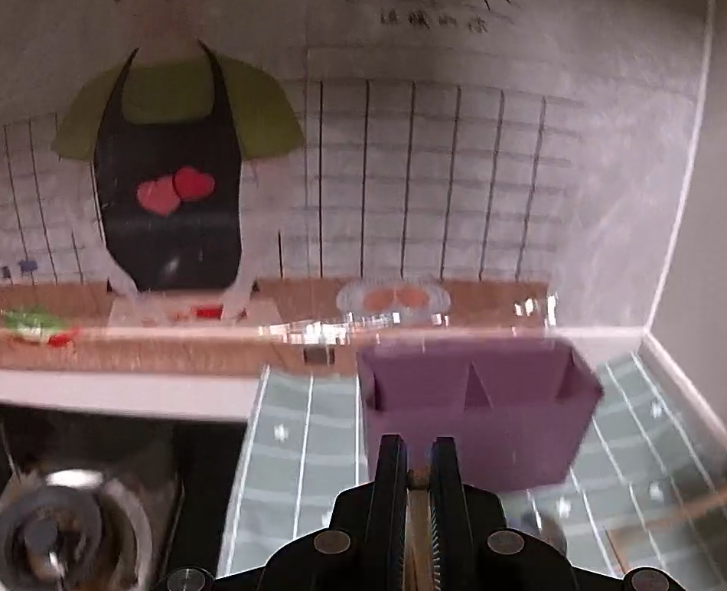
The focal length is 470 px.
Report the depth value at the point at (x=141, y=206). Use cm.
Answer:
approximately 44.2cm
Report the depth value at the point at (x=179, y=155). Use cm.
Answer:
approximately 41.9cm
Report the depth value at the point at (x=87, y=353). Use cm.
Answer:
approximately 50.7cm
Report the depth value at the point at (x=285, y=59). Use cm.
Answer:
approximately 38.0cm
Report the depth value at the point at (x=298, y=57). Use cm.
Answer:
approximately 38.0cm
